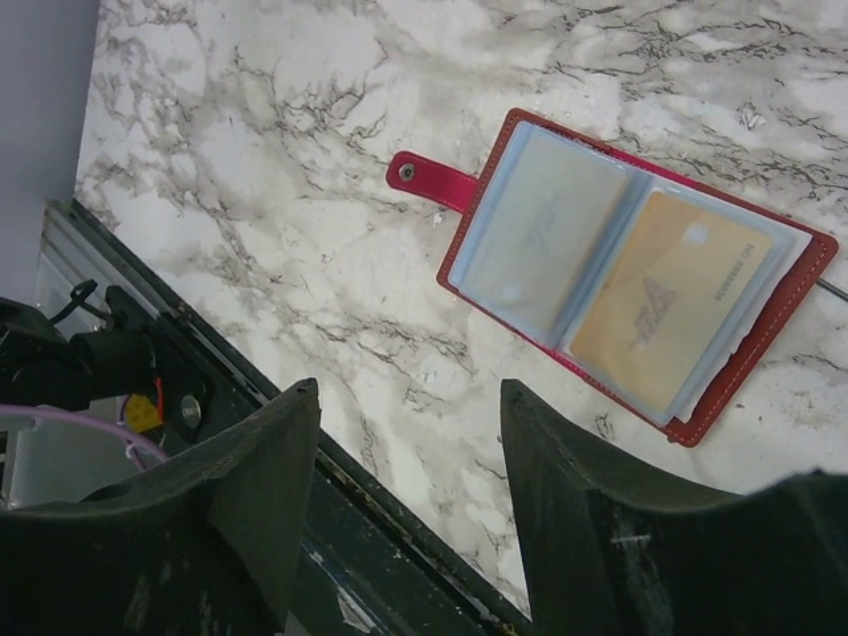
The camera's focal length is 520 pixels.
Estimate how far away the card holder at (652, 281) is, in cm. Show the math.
True span ≈ 15.7 cm
Edges: (488, 161), (765, 348)
Span in the image = √((765 - 488)² + (348 - 161)²) = 334 px
Depth = focal length × true span / span in the image = 520 × 15.7 / 334 = 24.4 cm
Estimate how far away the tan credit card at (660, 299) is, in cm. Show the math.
True span ≈ 8.7 cm
Edges: (609, 381), (716, 212)
Span in the image = √((716 - 609)² + (381 - 212)²) = 200 px
Depth = focal length × true span / span in the image = 520 × 8.7 / 200 = 22.6 cm
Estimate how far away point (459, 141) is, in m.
0.295
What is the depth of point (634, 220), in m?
0.235
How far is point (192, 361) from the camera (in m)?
0.466
